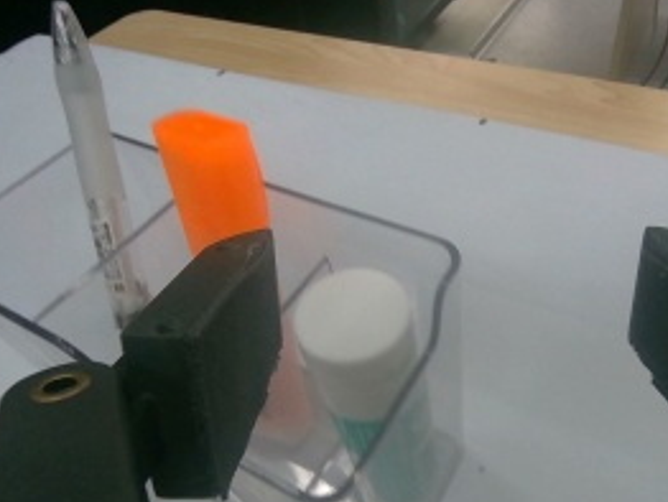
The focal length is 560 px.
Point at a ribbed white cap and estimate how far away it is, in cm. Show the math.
Position in the image: (353, 314)
Edges: (303, 361), (411, 330)
Span in pixels = √((411 - 303)² + (361 - 330)²) = 112 px
Real span ≈ 2.4 cm
Depth = focal length × real span / span in pixels = 560 × 2.4 / 112 = 12.0 cm
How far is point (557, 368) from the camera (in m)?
0.219
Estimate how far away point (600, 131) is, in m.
0.354
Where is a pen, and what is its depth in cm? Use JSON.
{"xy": [75, 64], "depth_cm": 15.4}
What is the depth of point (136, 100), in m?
0.380
